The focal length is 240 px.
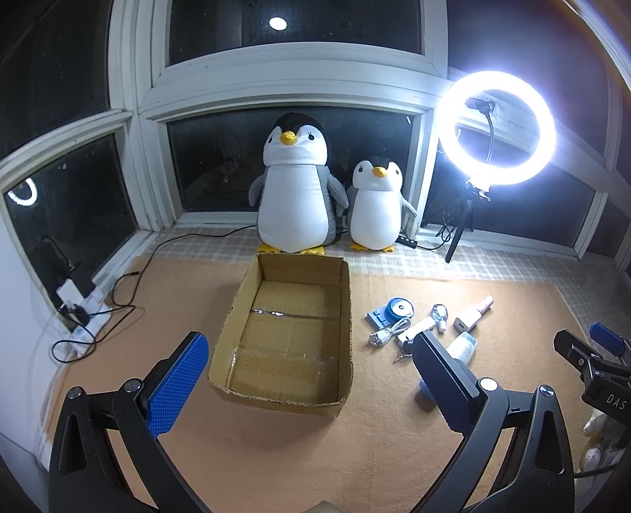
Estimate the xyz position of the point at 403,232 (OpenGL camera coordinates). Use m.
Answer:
(0.247, 0.080, -0.619)

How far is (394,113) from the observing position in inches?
18.08

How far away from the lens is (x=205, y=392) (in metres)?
0.287

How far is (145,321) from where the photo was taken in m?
0.375

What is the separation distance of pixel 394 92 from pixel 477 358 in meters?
0.526

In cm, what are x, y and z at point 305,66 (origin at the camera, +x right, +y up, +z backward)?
(-1.3, 38.9, -36.7)

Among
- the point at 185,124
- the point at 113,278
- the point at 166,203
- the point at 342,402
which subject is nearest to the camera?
the point at 342,402

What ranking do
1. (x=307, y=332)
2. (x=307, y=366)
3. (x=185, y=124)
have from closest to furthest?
(x=307, y=366), (x=307, y=332), (x=185, y=124)

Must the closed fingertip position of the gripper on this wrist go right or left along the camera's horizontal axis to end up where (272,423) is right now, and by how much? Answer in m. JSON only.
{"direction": "left", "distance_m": 0.051}

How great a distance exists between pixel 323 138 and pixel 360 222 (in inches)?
7.74

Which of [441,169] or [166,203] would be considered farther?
[166,203]

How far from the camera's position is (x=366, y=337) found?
37.2 cm

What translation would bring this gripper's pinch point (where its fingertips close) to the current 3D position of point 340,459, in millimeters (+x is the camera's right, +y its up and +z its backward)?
(36, -206, -93)

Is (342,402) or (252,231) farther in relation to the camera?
(252,231)

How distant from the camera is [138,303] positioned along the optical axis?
1.341 ft

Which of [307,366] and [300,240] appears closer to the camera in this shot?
[307,366]

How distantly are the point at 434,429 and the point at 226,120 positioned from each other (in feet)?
2.421

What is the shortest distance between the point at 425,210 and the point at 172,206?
28.15 inches

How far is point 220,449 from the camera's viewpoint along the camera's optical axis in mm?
225

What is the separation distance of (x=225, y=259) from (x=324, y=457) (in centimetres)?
44.6

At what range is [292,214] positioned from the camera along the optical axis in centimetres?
48.5

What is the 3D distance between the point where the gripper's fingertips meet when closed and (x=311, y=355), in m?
0.235

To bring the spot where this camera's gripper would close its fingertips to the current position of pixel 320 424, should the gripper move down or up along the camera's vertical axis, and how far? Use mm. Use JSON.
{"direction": "down", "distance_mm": 173}

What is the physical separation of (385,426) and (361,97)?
0.575 metres

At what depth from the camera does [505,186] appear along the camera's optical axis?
518 millimetres

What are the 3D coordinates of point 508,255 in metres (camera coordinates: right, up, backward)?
(0.602, 0.020, -0.562)

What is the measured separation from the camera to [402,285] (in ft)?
1.532
